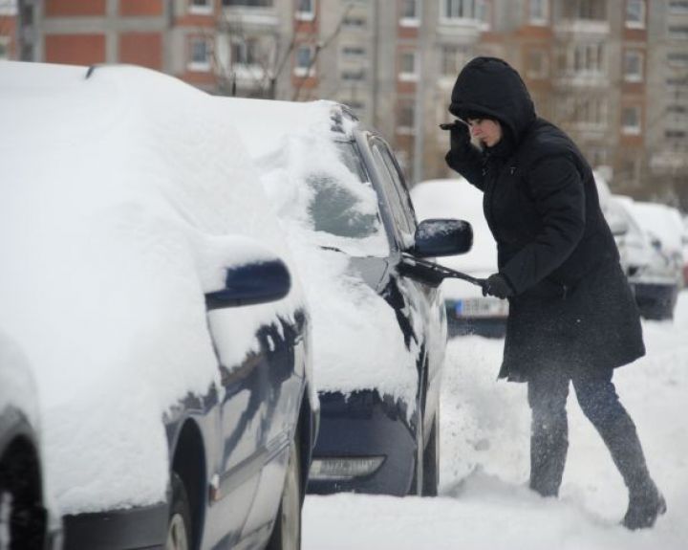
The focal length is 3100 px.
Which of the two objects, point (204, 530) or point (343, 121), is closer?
point (204, 530)

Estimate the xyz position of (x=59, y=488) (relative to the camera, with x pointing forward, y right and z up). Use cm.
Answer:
(516, -47, -35)

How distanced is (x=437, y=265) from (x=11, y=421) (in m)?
7.24

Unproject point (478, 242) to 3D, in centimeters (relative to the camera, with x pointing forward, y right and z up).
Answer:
(2604, 113, 27)

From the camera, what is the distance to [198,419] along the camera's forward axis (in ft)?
20.1

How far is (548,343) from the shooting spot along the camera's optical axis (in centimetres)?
1211

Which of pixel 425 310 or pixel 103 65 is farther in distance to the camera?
pixel 425 310

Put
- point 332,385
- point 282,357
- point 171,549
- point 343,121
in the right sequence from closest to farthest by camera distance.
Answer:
point 171,549
point 282,357
point 332,385
point 343,121

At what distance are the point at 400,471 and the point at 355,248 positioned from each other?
1.12 meters

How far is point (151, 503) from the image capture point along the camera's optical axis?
18.0ft

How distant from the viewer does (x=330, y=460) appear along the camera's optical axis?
11.0 meters

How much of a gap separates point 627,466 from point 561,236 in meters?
1.03

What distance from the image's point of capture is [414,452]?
11.2 meters

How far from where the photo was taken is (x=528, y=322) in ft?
40.0

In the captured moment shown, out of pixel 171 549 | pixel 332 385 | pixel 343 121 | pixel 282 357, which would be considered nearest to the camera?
pixel 171 549

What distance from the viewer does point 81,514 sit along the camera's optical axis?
5.23 meters

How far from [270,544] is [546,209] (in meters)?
3.46

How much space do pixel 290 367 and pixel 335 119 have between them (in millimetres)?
4901

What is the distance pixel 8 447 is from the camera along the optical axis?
4829 millimetres

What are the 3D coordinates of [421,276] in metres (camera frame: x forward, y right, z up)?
(11.98, 0.30, -0.01)

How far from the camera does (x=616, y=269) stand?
12132 millimetres

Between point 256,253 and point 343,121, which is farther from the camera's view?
point 343,121

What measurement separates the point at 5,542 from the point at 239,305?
202cm
